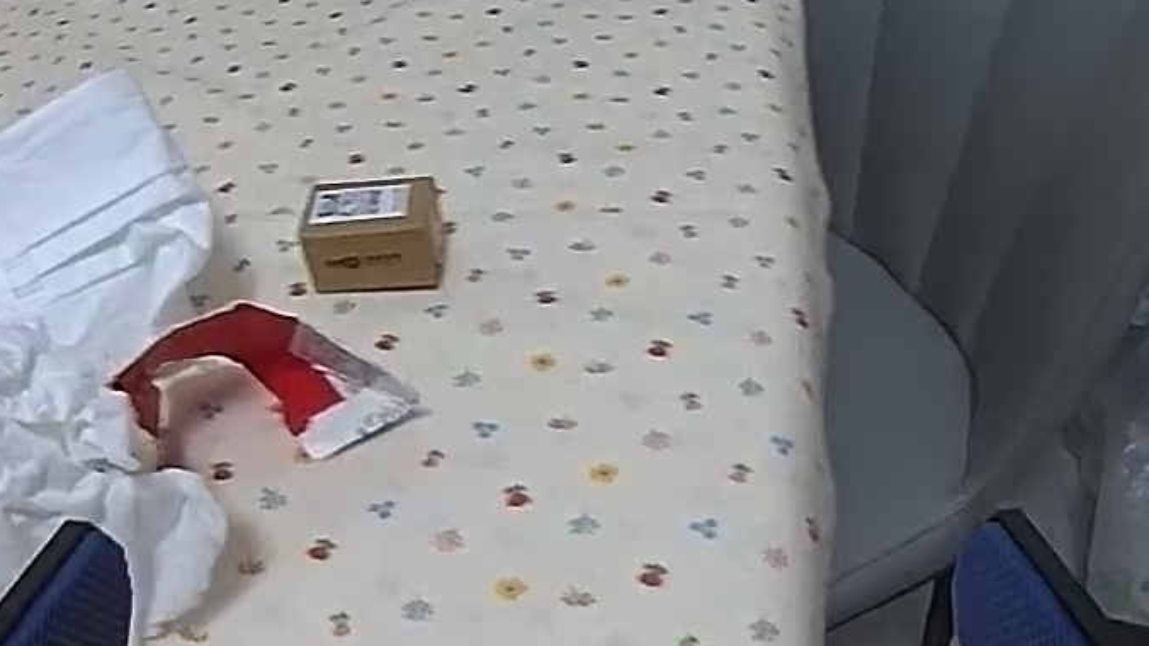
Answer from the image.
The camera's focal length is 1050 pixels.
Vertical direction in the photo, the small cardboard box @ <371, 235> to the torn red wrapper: down.
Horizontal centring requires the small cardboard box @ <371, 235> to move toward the right.
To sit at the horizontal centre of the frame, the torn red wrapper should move right.
